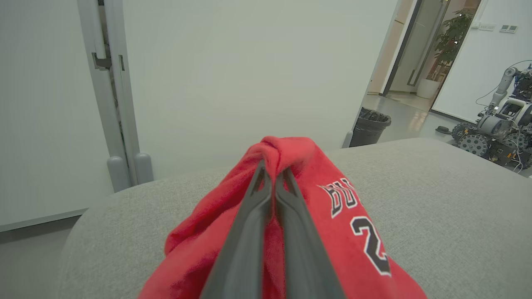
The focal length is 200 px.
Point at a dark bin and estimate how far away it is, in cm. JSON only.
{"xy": [370, 125], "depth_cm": 105.5}
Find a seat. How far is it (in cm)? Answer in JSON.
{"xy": [436, 199], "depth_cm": 36.0}
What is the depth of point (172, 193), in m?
0.296
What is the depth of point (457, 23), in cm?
318.2
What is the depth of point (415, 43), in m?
3.320
